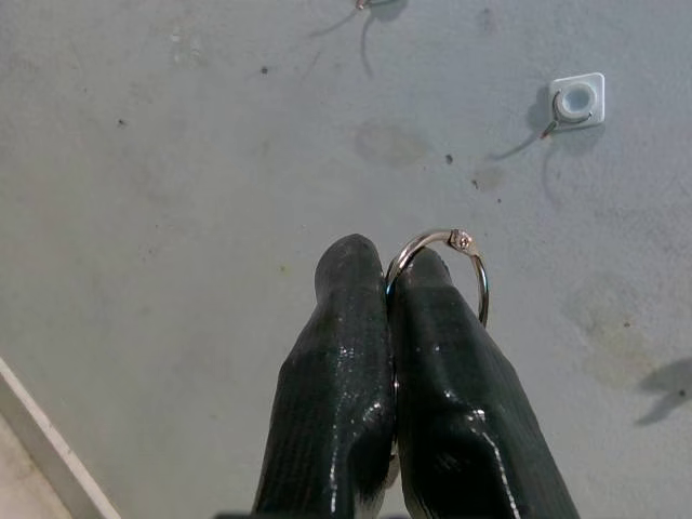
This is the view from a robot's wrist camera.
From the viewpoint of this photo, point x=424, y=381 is 6.1cm away.
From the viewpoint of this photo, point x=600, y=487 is 40.3cm away.
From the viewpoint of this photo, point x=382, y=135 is 45.5cm away.
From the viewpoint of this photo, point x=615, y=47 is 36.4cm away.
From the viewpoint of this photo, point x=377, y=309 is 7.2cm away.
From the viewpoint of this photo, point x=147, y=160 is 60.3cm away.
